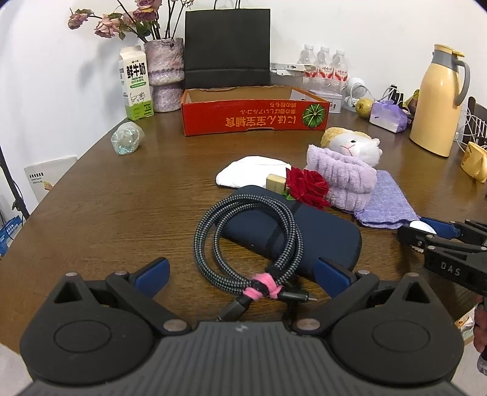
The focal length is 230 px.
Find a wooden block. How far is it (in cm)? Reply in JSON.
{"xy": [275, 182], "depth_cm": 25.0}
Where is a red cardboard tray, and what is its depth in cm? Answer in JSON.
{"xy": [252, 117], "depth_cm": 45.1}
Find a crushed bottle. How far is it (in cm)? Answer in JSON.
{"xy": [126, 137], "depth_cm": 37.6}
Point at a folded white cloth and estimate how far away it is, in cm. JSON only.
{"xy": [252, 175], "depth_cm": 29.1}
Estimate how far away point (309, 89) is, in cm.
67.7
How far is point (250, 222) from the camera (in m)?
0.205
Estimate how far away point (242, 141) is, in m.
0.426
